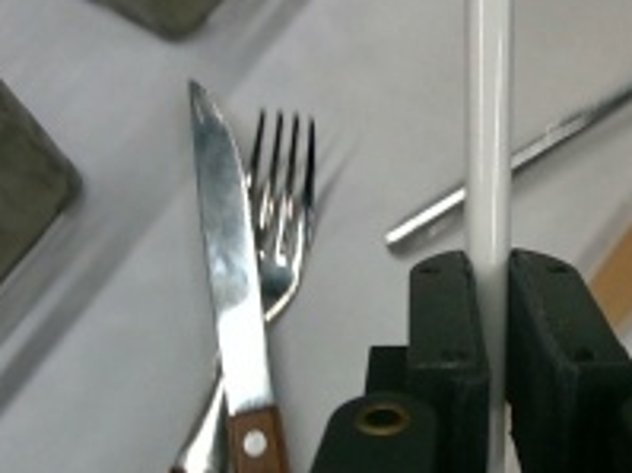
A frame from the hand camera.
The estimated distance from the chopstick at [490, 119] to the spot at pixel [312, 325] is 128 mm.
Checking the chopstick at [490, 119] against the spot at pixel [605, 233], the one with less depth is the chopstick at [490, 119].
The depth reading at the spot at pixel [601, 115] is 215 mm.
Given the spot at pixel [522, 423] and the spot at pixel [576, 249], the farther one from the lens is the spot at pixel [576, 249].
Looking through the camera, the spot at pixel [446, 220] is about 212 mm away.
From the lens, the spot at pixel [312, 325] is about 205 mm away.
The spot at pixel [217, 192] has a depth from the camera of 217 mm.
